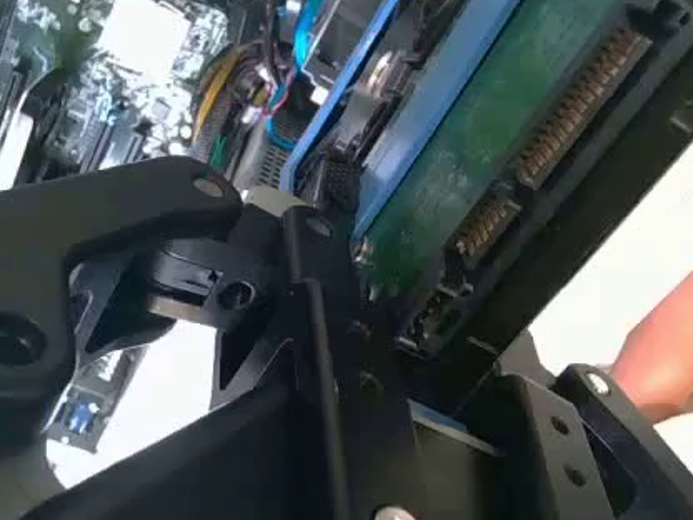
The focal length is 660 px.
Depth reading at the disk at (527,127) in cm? 9.8 centimeters
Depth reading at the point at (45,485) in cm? 6.6 centimeters
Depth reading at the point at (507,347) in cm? 10.9 centimeters
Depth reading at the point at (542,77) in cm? 9.9 centimeters
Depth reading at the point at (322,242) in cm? 10.6 centimeters
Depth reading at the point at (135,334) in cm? 11.1 centimeters
